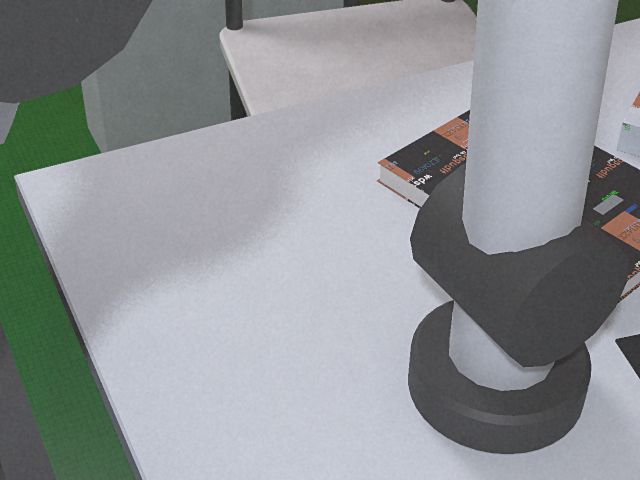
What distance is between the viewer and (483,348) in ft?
2.163

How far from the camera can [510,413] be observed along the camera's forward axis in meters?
0.663

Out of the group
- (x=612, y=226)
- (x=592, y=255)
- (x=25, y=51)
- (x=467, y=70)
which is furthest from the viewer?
(x=467, y=70)

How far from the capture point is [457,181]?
644 mm

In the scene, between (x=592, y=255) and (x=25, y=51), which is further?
(x=592, y=255)

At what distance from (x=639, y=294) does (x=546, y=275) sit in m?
0.232

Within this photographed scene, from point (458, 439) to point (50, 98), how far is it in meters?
2.012

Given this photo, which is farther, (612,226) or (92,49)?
(612,226)

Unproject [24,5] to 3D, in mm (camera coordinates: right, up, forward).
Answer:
(-86, 68, 324)

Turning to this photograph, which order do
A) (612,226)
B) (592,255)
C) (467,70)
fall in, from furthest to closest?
(467,70) → (612,226) → (592,255)

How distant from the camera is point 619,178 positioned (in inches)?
34.05

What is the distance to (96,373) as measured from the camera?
74.0cm

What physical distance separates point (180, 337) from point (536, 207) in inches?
11.19

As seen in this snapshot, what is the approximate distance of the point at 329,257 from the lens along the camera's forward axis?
32.29 inches

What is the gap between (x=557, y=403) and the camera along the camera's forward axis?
0.669 meters

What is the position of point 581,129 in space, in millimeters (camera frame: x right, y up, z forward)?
(130, 55, 554)

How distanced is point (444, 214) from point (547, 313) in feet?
0.268

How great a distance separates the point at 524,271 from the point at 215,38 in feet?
5.649

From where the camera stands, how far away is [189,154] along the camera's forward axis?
3.003ft

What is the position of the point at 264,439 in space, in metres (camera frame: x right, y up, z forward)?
(-0.034, -0.124, 0.691)

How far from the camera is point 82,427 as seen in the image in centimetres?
179.7

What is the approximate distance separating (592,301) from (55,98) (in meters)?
2.063
